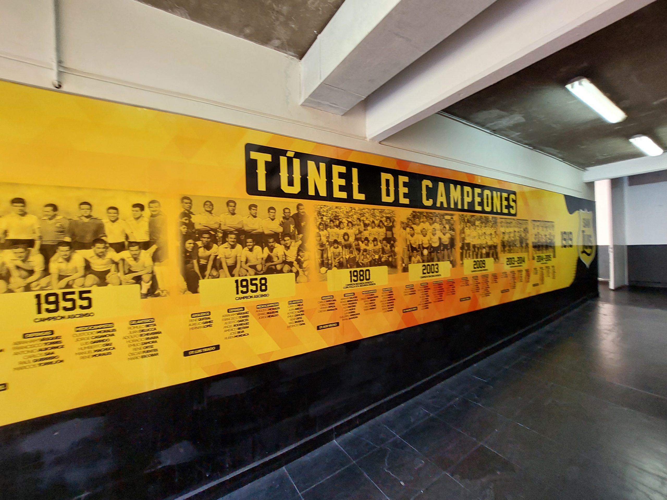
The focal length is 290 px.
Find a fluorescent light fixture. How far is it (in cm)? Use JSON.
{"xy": [596, 100], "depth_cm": 302.6}
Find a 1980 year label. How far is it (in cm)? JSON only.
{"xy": [357, 278], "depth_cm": 272.7}
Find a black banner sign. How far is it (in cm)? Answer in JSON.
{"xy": [365, 183], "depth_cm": 281.5}
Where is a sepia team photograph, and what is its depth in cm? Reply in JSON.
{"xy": [241, 239], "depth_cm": 220.4}
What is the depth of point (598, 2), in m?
1.581
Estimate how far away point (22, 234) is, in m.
1.681
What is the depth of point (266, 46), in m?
2.289
